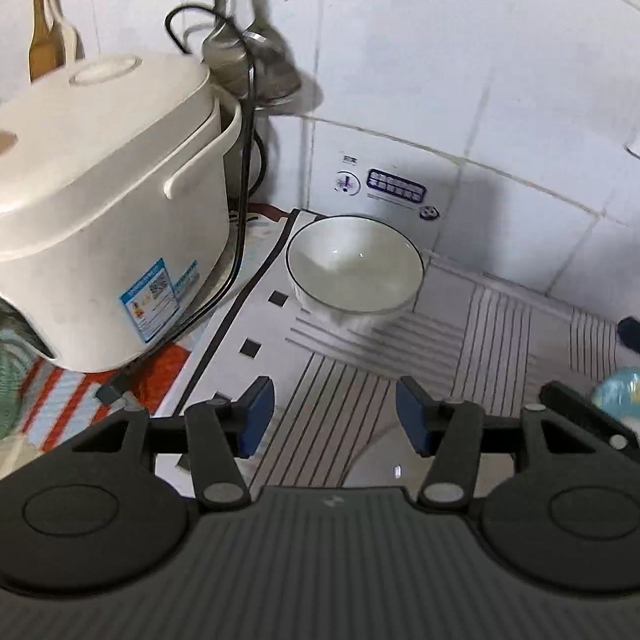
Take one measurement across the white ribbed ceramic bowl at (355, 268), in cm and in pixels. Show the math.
Physical size ≈ 12.0 cm
Opposite edges: (288, 242), (416, 298)
Apparent size = √((416 − 288)² + (298 − 242)²) = 140 px
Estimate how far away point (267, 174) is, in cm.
40.7
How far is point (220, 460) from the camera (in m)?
0.071
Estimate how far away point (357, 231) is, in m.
0.357
